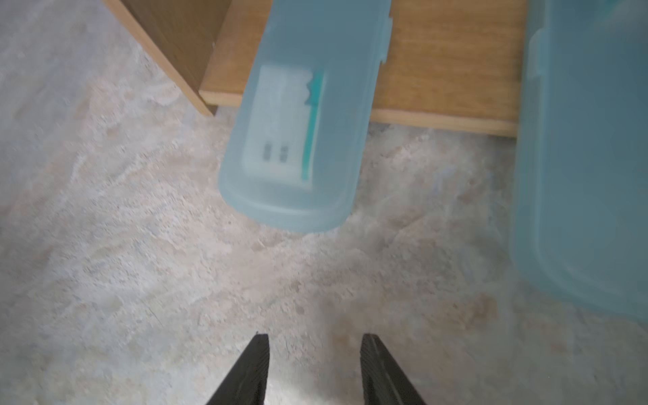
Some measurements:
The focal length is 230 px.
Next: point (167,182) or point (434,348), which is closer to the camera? point (434,348)
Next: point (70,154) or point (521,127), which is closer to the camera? point (521,127)
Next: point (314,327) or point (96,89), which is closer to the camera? point (314,327)
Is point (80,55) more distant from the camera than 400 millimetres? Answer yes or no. No.
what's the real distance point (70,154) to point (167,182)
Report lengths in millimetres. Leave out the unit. 112
